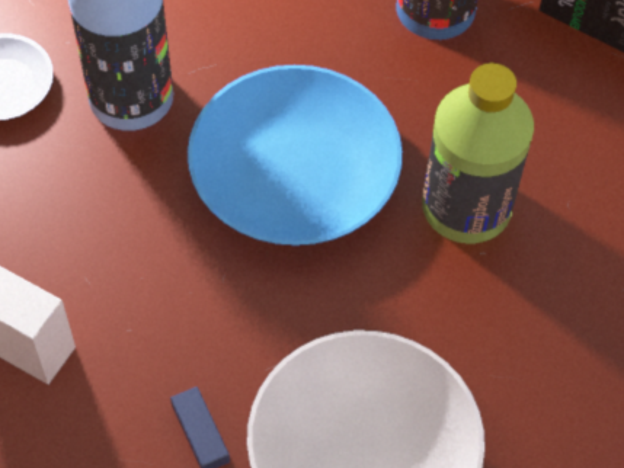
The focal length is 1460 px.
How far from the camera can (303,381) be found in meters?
0.986

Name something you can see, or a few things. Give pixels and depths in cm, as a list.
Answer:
- bowl (0, 76): 113.7 cm

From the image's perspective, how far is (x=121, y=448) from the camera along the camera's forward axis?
99.0 cm

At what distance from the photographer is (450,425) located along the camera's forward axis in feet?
3.202

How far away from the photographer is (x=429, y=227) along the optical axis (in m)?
1.080

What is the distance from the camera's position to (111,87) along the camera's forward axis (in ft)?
3.516

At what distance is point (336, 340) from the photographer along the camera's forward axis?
97.7cm

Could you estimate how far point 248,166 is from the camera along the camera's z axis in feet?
3.607

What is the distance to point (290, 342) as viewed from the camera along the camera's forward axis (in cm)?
103.2
